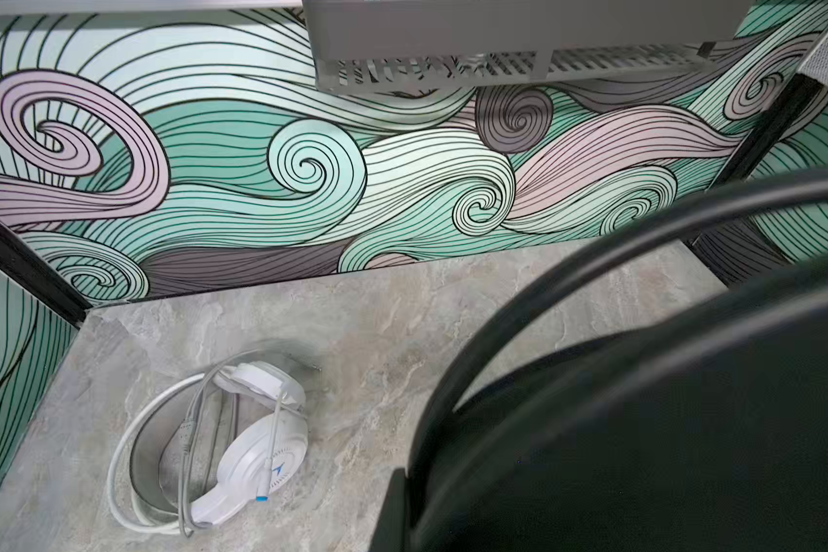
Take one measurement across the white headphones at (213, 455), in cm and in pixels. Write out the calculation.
Physical span ≈ 18.0 cm
Edges: (179, 382), (239, 510)
Span in the image = √((239 - 179)² + (510 - 382)²) = 141 px
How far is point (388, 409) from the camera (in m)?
0.458
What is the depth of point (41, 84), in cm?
36.6
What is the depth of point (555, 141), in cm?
53.6
